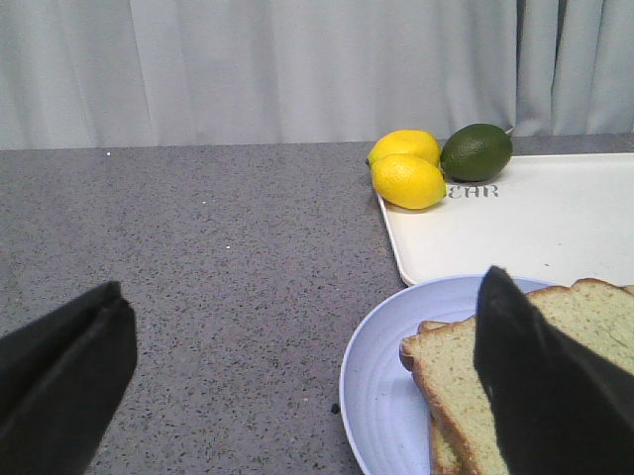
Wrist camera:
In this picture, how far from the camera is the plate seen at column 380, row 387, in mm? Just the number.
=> 314
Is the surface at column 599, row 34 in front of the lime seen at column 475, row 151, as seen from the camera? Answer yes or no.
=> no
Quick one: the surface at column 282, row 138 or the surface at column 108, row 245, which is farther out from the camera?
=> surface at column 282, row 138
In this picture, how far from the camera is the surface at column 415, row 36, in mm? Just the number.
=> 650
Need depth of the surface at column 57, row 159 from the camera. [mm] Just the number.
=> 676
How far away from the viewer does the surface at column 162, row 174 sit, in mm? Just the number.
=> 626
